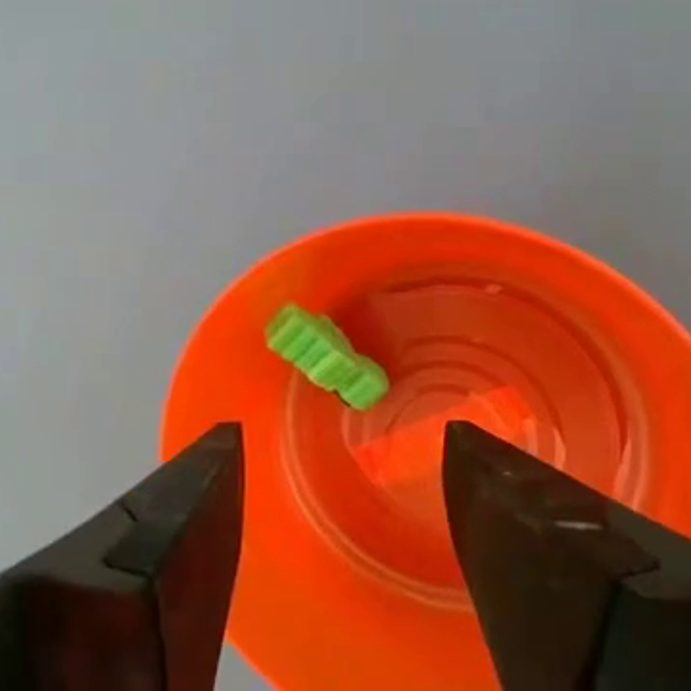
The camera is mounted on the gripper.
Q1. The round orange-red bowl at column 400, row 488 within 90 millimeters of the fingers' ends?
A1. Yes.

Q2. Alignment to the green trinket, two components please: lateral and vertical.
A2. Left by 2 millimeters, then up by 1 millimeter.

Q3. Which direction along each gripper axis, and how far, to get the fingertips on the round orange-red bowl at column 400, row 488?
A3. It's 19 millimeters right, 41 millimeters down and 50 millimeters forward in the gripper's frame.

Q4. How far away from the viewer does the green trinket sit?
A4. About 145 millimeters.

